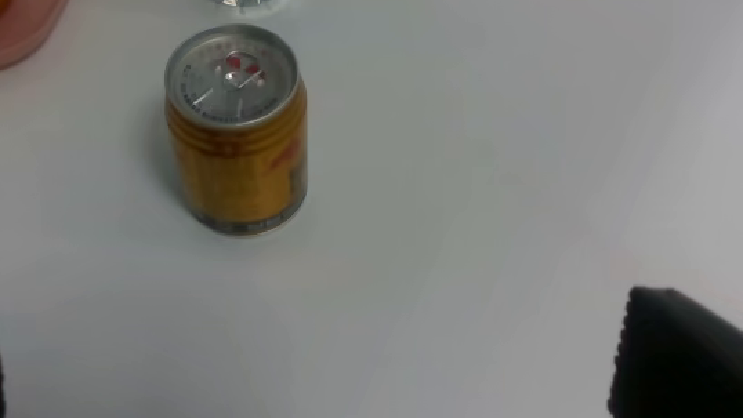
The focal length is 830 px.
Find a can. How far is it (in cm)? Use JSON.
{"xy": [235, 87], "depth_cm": 36.7}
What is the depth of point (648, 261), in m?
0.41
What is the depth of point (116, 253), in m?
0.41
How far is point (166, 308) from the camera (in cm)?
39.1
